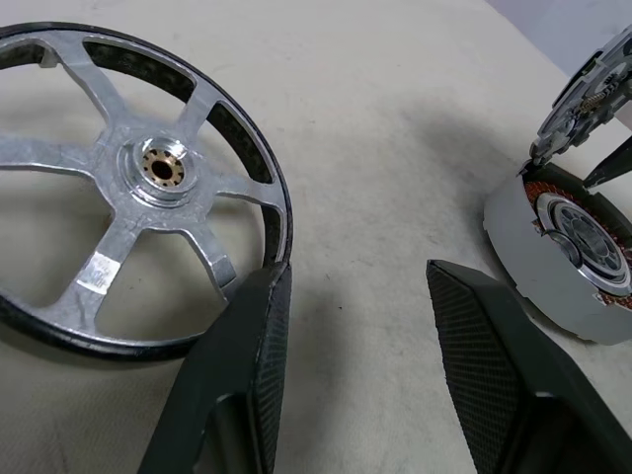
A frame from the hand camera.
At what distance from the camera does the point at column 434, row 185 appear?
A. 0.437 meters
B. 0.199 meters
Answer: B
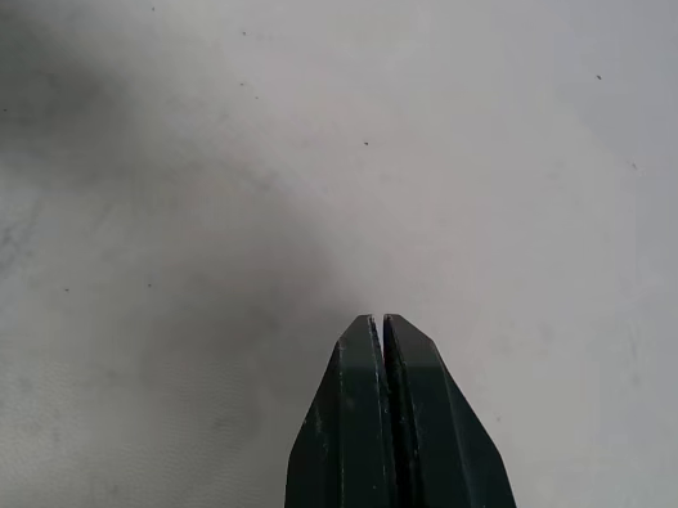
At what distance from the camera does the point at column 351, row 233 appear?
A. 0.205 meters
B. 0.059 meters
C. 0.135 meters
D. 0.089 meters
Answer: C
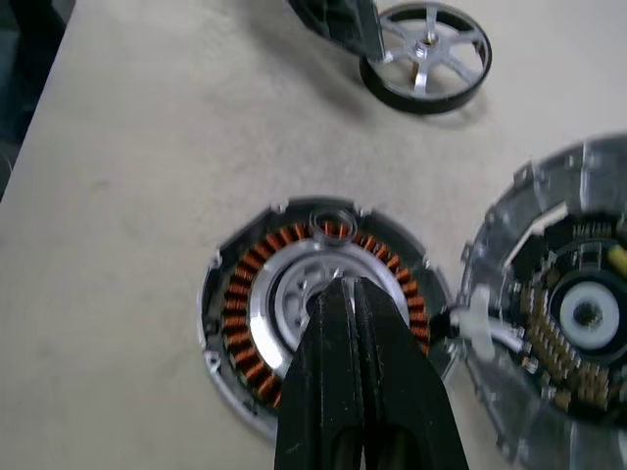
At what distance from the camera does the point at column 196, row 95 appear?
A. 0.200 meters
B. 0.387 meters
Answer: A
